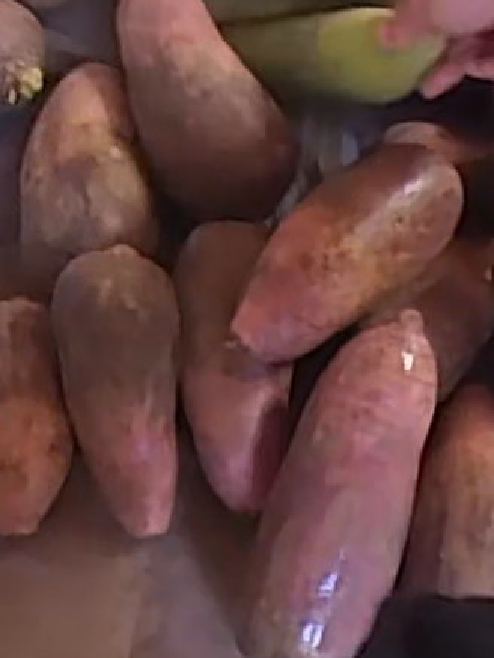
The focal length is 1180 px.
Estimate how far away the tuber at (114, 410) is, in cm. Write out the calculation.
Edge pixels: (103, 249), (153, 537)
Real span ≈ 15.2 cm
Apparent span = √((153 − 103)² + (537 − 249)²) = 292 px
Distance from the camera = focal length × real span / apparent span = 1180 × 15.2 / 292 = 61.4 cm
